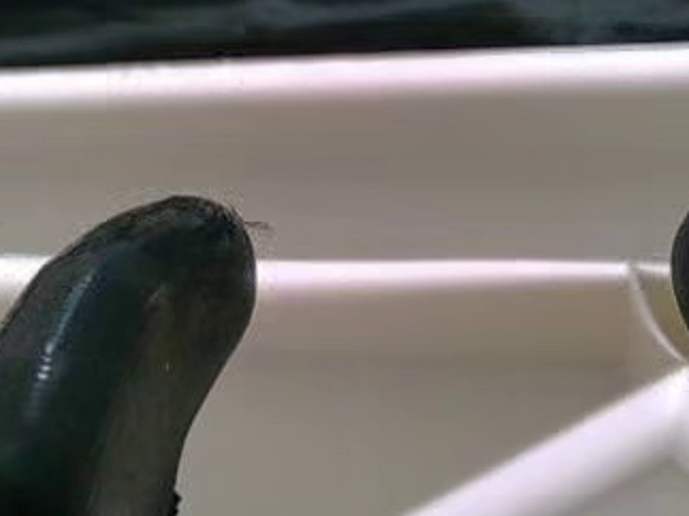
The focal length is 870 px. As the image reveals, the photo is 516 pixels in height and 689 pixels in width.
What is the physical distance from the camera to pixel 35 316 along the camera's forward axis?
69 millimetres

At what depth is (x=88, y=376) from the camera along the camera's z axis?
0.07 meters

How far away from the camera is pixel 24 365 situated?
0.06 m

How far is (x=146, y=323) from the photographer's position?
71 millimetres

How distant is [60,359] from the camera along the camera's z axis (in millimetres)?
65
